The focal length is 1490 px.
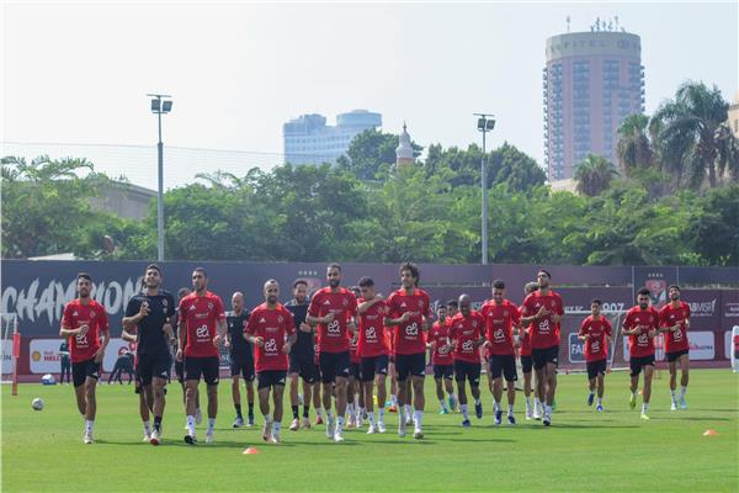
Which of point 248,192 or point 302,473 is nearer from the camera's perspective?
point 302,473

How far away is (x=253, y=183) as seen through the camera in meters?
78.4

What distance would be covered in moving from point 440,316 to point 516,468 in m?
12.2

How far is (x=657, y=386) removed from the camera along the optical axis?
42875 millimetres

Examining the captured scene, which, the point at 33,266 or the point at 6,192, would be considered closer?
the point at 33,266

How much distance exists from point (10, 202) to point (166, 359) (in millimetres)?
55458

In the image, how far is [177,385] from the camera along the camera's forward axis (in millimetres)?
46875

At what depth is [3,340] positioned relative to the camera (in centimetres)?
4781

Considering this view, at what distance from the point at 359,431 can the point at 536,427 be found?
304cm

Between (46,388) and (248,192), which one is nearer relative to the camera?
(46,388)

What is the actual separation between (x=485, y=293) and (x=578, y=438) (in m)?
33.5

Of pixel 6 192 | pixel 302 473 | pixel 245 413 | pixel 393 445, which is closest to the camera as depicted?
pixel 302 473

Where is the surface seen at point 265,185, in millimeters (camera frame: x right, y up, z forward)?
(-5460, 3199, 78250)

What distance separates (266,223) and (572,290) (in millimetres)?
22584

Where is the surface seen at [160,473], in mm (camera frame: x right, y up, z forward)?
(-2401, -2614, 17156)

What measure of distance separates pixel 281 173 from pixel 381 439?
187 feet

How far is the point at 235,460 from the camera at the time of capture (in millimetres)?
18797

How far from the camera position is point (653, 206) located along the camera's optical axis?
79438 millimetres

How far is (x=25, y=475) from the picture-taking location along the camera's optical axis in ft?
56.5

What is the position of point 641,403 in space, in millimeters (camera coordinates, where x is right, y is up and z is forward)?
(5952, -3442, 32688)

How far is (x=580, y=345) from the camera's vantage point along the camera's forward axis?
5559 centimetres

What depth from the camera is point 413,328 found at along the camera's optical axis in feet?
74.0

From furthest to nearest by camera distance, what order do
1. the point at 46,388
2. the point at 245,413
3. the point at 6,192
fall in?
the point at 6,192
the point at 46,388
the point at 245,413
